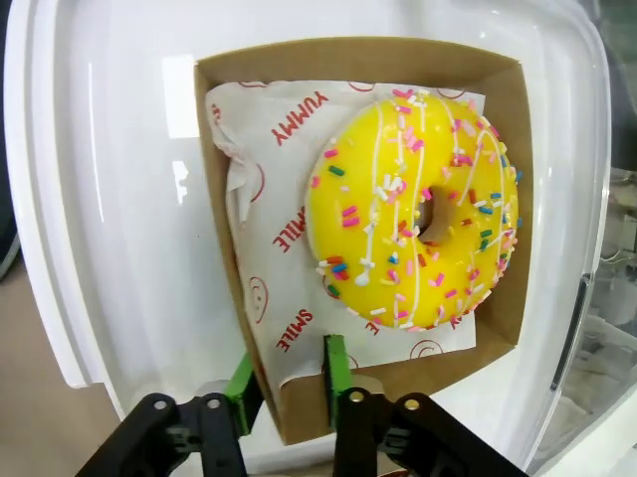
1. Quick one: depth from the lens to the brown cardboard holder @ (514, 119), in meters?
0.13 m.
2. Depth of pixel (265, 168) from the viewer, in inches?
Around 5 in.
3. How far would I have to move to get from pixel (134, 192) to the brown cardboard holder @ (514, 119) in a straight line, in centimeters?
About 15 cm.
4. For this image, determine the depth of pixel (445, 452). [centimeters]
Pixel (445, 452) sits about 8 cm away.
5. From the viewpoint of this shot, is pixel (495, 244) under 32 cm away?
Yes
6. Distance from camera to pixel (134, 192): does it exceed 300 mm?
No
